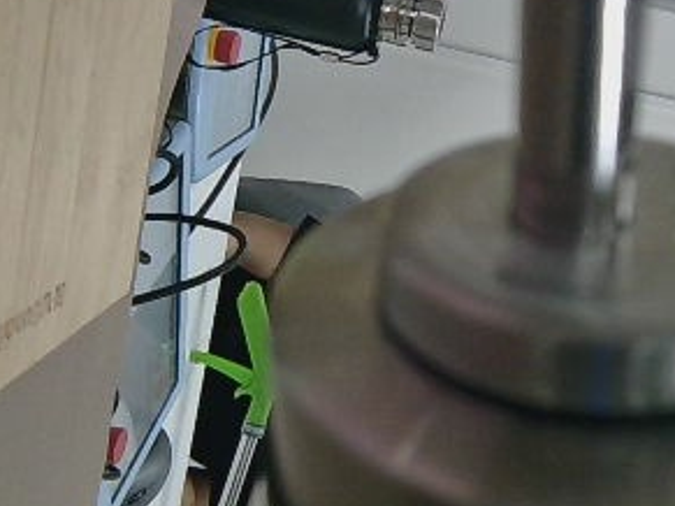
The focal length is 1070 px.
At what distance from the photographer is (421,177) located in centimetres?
19.4

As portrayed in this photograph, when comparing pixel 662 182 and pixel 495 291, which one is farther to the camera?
pixel 662 182

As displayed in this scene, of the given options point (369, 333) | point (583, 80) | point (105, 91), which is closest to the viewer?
point (583, 80)

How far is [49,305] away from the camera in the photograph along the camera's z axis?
0.424m

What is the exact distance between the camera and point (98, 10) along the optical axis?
0.403 m

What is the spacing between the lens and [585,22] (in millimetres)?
146

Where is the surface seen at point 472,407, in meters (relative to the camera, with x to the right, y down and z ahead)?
(0.020, 0.023, 0.156)

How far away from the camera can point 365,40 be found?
0.686 m

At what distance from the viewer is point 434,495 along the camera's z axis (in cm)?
14.6

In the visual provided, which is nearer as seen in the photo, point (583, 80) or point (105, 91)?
point (583, 80)

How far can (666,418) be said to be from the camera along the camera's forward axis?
0.150 m

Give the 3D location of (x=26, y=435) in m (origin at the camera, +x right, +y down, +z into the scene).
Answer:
(-0.134, 0.079, 0.481)

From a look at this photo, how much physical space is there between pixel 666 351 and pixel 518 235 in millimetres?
33

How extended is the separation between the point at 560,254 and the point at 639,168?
0.038 m

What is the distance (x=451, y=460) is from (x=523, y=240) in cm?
3.9

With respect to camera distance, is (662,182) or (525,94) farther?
(662,182)

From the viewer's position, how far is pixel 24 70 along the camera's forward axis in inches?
13.92

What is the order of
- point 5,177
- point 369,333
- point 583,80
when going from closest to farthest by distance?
point 583,80 < point 369,333 < point 5,177

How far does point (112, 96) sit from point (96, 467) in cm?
24.1

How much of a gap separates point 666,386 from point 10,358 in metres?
0.300

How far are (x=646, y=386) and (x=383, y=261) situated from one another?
0.050 meters

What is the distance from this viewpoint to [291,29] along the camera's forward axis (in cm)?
68.9

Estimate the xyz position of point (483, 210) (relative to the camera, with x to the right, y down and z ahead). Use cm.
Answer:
(2.4, -0.7, 17.7)
